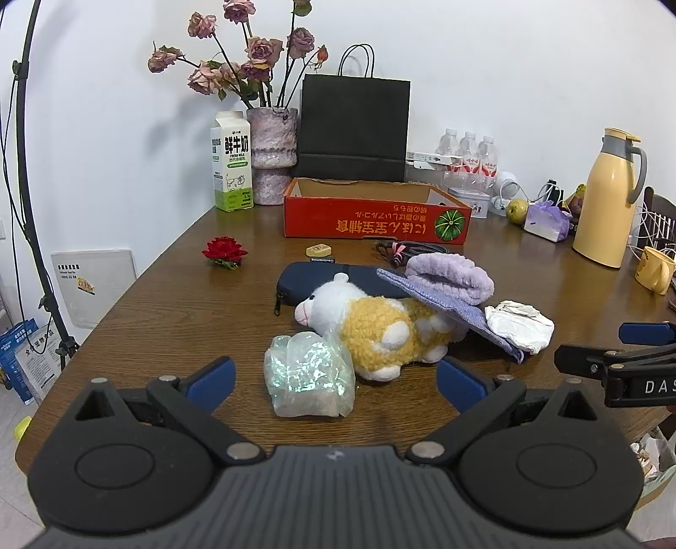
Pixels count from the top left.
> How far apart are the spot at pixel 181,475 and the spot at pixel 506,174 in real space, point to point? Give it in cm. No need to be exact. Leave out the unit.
97
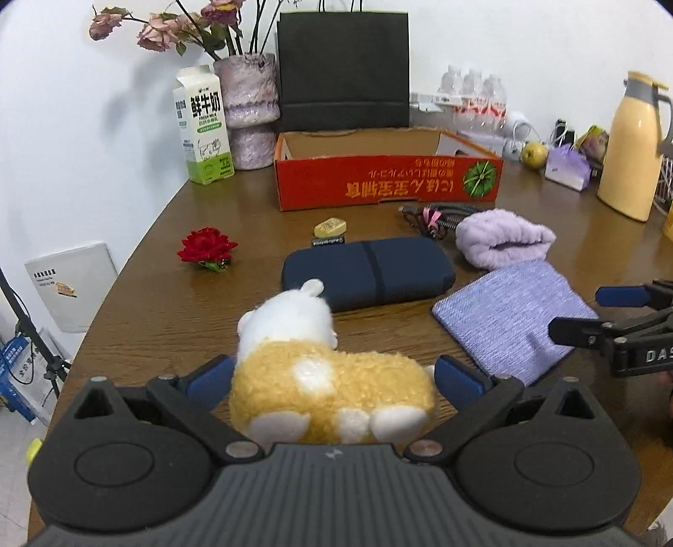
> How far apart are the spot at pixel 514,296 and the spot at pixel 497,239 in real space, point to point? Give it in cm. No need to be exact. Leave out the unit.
6
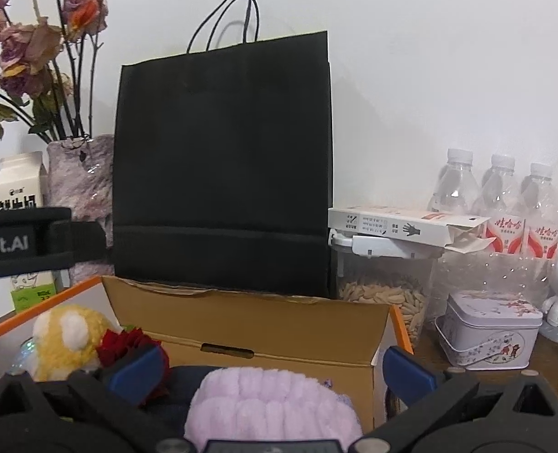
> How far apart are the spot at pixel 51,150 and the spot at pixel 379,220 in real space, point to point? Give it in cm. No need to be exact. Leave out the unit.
39
